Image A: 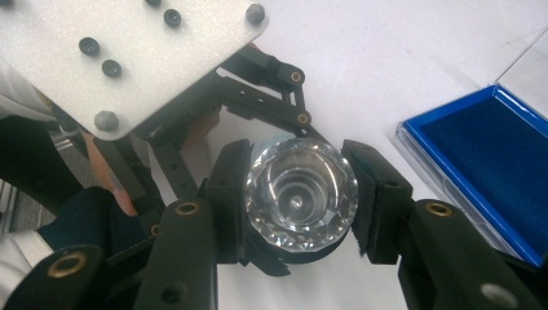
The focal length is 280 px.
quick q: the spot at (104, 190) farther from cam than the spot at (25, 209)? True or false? false
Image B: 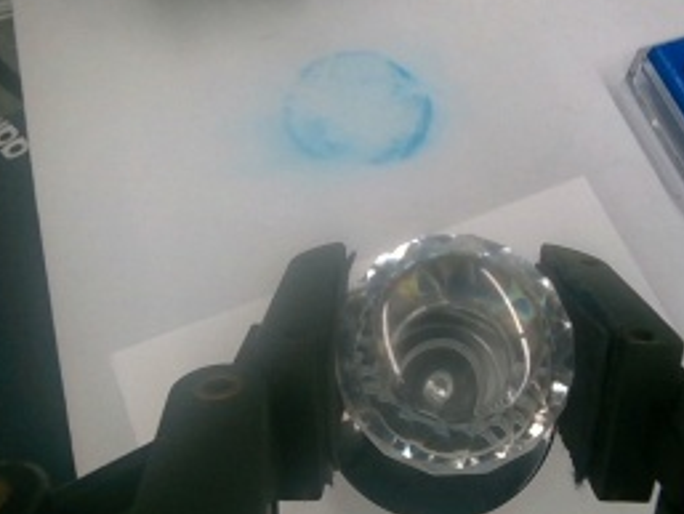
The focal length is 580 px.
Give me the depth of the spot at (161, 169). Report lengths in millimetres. 191 mm
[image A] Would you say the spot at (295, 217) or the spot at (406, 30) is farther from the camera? the spot at (406, 30)
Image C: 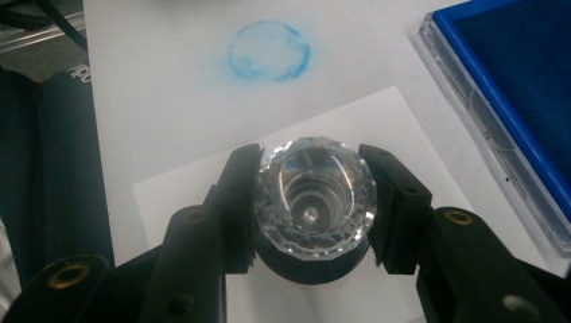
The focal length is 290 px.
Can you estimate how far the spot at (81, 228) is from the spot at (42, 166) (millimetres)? 62 mm
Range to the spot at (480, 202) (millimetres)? 139 mm
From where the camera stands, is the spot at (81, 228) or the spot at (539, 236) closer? the spot at (539, 236)
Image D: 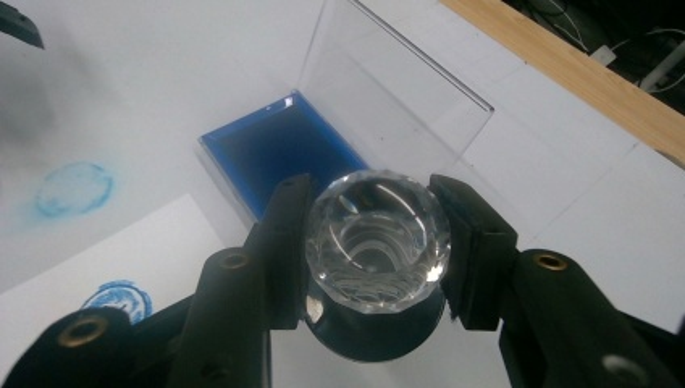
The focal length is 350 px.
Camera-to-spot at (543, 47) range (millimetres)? 387 mm
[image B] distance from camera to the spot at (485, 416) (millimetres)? 80 mm
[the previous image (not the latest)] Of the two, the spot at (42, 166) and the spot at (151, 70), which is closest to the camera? the spot at (151, 70)
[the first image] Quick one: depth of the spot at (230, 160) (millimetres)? 90 mm
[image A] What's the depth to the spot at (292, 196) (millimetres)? 85 mm
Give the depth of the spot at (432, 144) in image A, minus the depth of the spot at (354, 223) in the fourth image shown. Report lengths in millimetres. 112 mm
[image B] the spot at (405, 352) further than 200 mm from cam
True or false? false
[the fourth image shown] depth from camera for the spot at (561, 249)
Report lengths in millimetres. 242 mm
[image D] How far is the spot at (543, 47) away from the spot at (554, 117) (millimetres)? 129 mm
